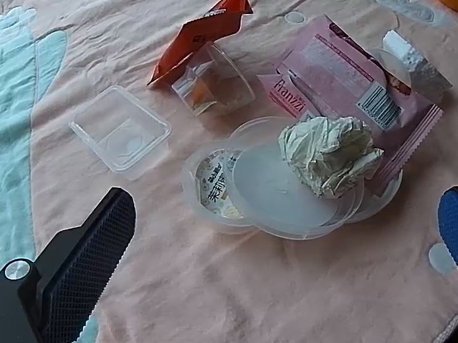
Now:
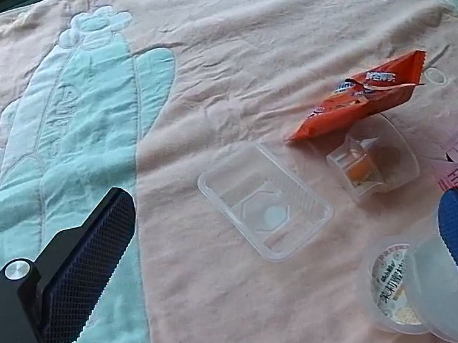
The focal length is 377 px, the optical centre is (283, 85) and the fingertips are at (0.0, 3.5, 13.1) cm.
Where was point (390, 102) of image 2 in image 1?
[216, 30]
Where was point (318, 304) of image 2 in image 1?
[166, 216]
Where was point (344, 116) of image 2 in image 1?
[181, 50]
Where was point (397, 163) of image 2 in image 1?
[241, 89]
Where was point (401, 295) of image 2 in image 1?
[227, 193]
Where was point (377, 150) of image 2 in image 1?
[215, 77]
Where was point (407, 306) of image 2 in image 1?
[231, 203]
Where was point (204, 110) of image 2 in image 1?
[86, 72]
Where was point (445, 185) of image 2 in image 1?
[276, 97]
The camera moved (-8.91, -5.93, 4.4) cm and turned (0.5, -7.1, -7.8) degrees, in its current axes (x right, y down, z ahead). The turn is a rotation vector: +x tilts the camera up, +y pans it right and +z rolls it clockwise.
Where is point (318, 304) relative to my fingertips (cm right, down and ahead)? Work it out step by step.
Same point in image 1: (166, 216)
Lens distortion: too large to triangulate
Depth by eye ≈ 22.0 cm
Right of the camera ≈ 2.3 cm
Down from the camera ≈ 14.6 cm
From the fingertips = (right, down, depth) − fingertips = (2.3, 14.6, 22.0) − (0.0, 3.5, 13.1) = (2.3, 11.1, 8.9) cm
Between the fingers? no
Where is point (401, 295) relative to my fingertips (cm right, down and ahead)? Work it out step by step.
Same point in image 1: (227, 193)
Lens distortion: too large to triangulate
Depth by eye ≈ 19.5 cm
Right of the camera ≈ 7.1 cm
Down from the camera ≈ 12.7 cm
From the fingertips = (right, down, depth) − fingertips = (7.1, 12.7, 19.5) − (0.0, 3.5, 13.1) = (7.1, 9.2, 6.4) cm
Between the fingers? no
